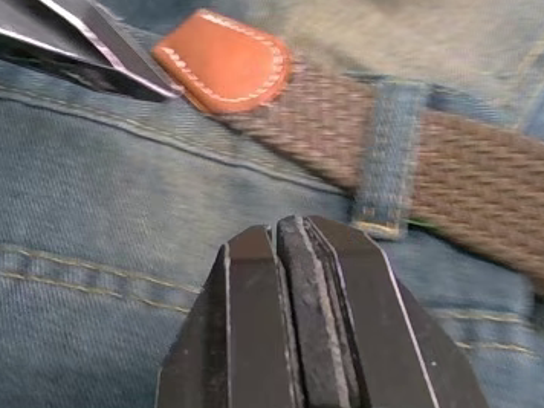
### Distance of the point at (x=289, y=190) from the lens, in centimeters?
It's roughly 13.3 cm from the lens.

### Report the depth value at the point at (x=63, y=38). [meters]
Somewhere near 0.129 m.

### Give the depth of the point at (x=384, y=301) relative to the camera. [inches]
It's about 2.7 in away.

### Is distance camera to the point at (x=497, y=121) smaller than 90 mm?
nope

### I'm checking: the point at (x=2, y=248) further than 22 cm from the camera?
nope

